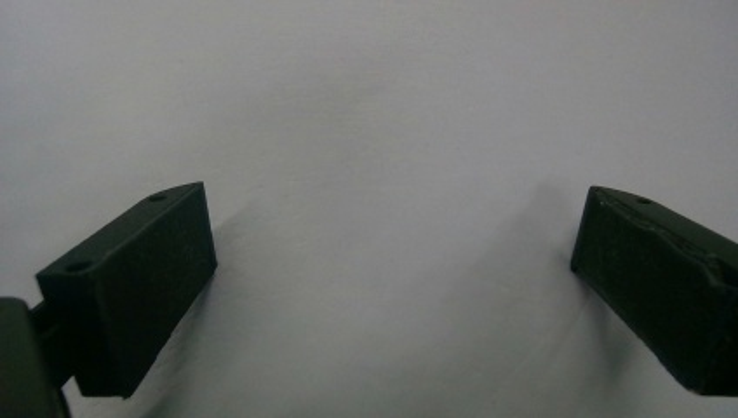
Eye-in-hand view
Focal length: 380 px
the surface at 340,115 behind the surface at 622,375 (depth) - 0.028 m.
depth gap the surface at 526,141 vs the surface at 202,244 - 0.033 m.
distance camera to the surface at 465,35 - 0.131 m.
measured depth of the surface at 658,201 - 0.106 m.
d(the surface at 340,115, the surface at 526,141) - 0.057 m.
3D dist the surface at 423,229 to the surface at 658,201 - 0.068 m.
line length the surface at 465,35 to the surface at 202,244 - 0.109 m.
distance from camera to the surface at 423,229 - 0.103 m.
